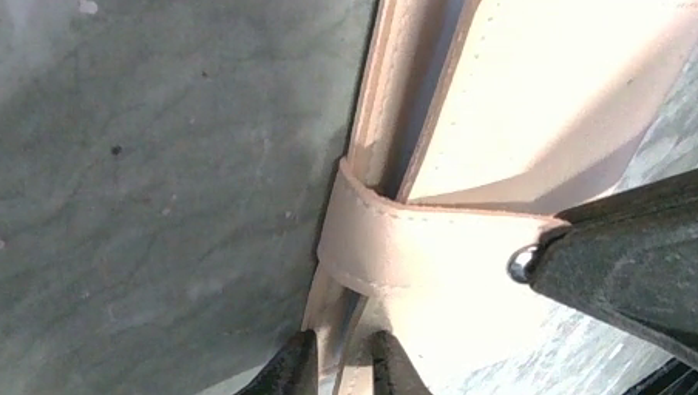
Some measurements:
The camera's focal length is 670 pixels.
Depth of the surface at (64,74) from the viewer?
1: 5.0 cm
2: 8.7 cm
2
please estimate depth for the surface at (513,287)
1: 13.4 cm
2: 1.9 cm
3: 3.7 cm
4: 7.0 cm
1
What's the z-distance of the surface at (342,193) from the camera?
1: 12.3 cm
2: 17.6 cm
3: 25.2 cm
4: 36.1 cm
1
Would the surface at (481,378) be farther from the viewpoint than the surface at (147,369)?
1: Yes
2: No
1
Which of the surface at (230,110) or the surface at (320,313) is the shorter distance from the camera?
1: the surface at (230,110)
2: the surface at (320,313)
1
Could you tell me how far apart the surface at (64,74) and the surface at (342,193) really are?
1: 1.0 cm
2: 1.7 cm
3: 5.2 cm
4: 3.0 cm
3
